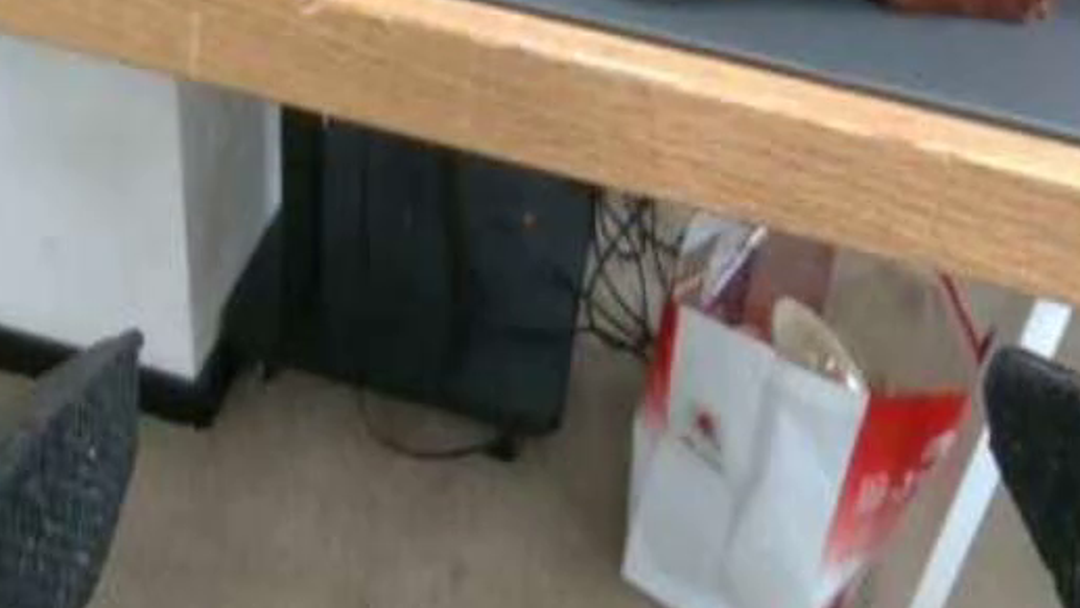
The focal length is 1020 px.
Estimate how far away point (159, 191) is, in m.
1.082
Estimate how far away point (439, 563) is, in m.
1.094
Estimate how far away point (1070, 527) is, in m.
0.107
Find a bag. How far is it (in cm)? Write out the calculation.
Position in the image: (815, 368)
Endpoints: (635, 420), (913, 494)
Apparent size = √((913 − 635)² + (494 − 420)²) = 288 px
True size ≈ 26.3 cm
Distance = focal length × true size / apparent size = 1020 × 26.3 / 288 = 93.1 cm
